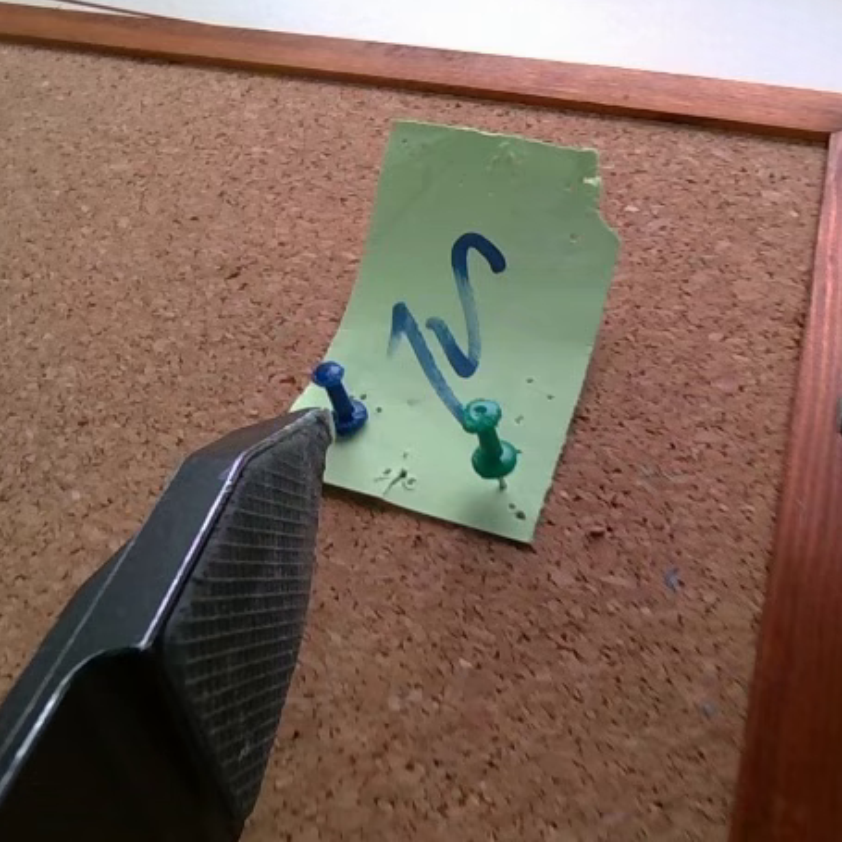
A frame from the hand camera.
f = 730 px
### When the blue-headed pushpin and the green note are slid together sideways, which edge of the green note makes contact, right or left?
Left

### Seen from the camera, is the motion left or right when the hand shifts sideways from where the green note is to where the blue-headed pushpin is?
Left

